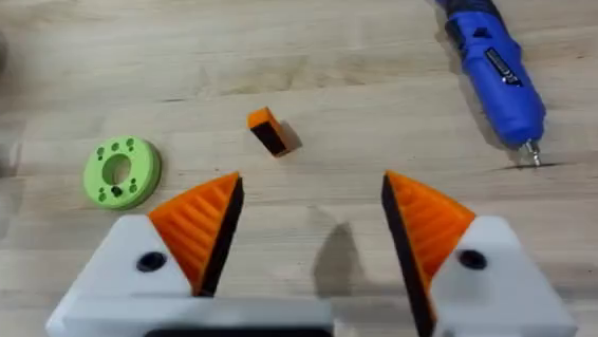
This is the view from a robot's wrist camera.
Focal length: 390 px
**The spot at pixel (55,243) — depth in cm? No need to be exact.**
Roughly 46 cm.

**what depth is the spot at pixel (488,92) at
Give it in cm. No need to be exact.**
Roughly 37 cm.

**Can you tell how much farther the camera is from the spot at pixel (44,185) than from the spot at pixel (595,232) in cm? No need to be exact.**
Roughly 14 cm.

